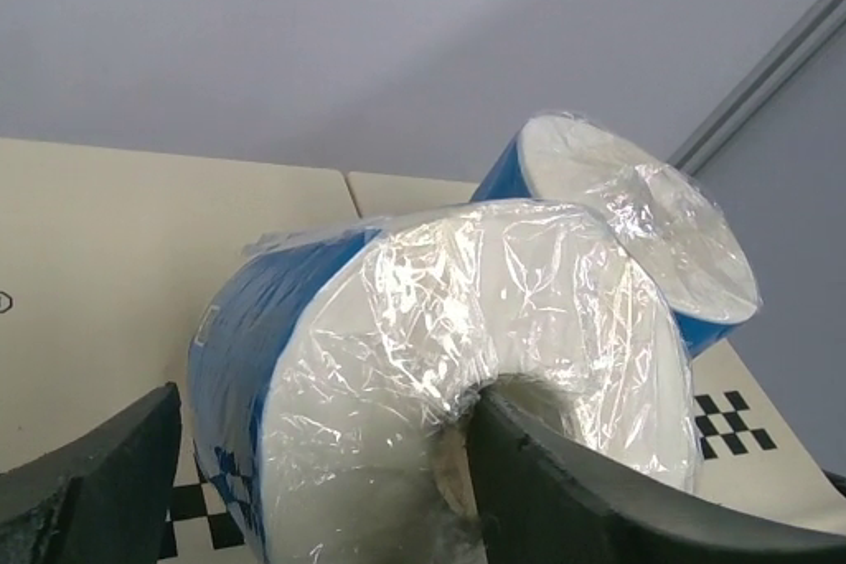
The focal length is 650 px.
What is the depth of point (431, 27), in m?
0.53
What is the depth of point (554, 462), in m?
0.10
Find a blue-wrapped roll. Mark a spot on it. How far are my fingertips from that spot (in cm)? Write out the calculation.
Where the fingertips would meet: pixel (320, 400), depth: about 14.9 cm
Blue-wrapped roll: pixel (566, 160), depth: about 24.6 cm
Ahead = object depth - fingertip depth = 24.6 - 14.9 = 9.7 cm
Right of the fingertips: about 9.3 cm
Down from the fingertips: about -8.0 cm
Distance = sqrt(ahead^2 + right^2 + down^2) = sqrt(9.7^2 + 9.3^2 + (-8.0)^2) = 15.6 cm
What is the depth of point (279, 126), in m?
0.57
